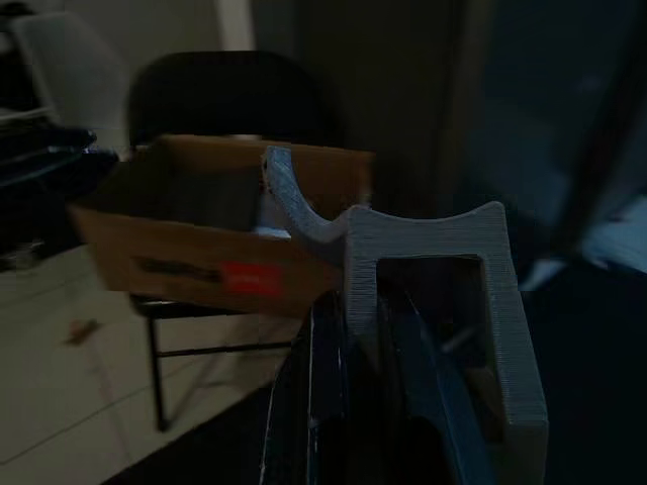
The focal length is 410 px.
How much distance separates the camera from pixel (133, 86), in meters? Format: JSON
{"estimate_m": 0.872}
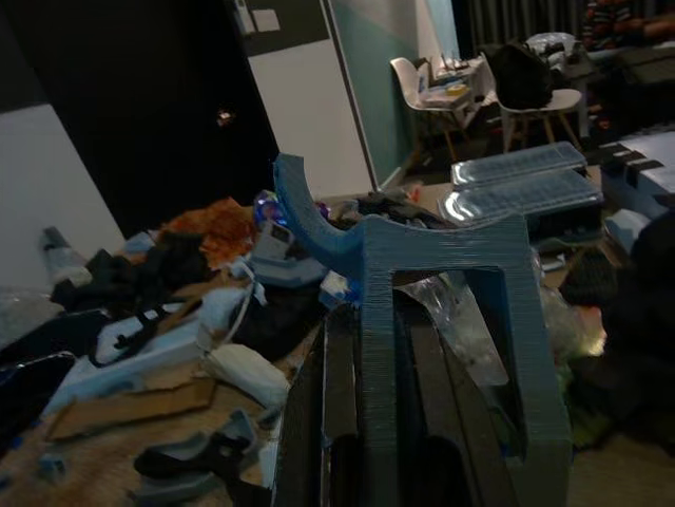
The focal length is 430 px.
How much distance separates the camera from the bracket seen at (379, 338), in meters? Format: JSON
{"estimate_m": 0.085}
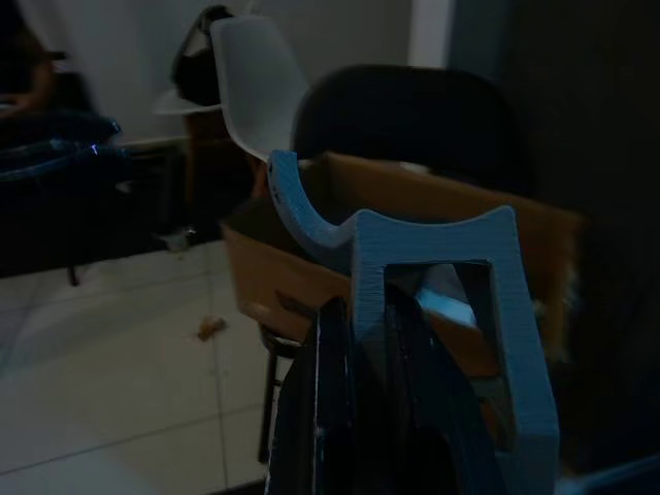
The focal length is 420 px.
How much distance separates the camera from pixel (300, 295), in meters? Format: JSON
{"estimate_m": 0.572}
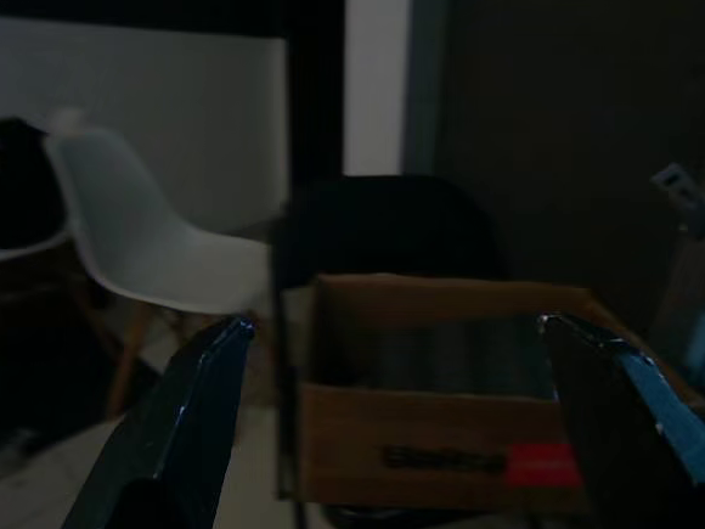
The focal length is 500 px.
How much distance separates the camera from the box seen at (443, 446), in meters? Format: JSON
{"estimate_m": 0.572}
